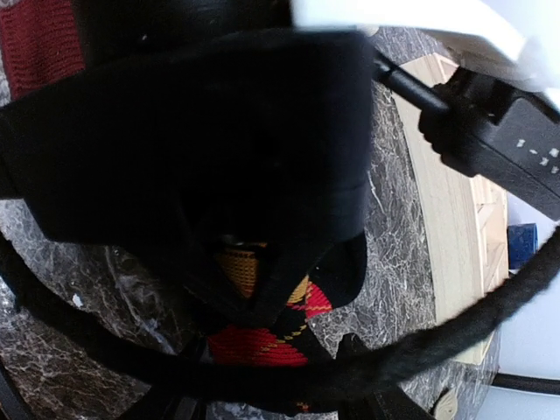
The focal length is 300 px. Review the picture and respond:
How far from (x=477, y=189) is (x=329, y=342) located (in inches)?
9.37

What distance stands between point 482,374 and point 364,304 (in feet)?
1.639

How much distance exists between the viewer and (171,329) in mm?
117

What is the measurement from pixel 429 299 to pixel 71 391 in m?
0.295

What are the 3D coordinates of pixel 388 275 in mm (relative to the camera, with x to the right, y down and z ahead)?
(90, 50, 217)

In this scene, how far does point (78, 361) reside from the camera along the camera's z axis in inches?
3.57

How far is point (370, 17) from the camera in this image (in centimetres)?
3.8

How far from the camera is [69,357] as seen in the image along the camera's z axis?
0.089 m

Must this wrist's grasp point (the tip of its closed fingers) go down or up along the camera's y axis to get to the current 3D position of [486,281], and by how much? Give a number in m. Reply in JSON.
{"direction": "down", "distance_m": 0.023}

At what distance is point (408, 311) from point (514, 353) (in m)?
0.651

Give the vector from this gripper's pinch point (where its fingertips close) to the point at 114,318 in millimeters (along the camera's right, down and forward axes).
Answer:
(-63, -8, 9)

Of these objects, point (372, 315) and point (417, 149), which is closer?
point (372, 315)

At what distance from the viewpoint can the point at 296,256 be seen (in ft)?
0.249

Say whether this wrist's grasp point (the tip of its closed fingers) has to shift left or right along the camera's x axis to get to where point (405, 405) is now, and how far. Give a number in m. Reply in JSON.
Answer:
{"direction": "right", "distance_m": 0.033}

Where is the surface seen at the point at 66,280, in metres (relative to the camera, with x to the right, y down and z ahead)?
(-0.078, 0.027, 0.094)

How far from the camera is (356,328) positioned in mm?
189

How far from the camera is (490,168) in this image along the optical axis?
55 millimetres

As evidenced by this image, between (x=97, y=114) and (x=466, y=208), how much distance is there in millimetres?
270

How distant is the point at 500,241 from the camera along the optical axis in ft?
1.051

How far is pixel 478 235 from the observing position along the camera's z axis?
0.718 feet

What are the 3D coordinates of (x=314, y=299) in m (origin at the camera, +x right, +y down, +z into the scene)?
(0.020, 0.042, 0.136)

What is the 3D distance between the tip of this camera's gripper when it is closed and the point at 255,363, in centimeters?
1.9

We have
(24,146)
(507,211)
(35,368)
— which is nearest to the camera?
(24,146)

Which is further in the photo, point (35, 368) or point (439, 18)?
point (35, 368)

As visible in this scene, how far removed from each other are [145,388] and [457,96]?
0.416ft

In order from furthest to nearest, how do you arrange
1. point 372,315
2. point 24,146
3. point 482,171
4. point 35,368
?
point 372,315 > point 35,368 > point 482,171 > point 24,146
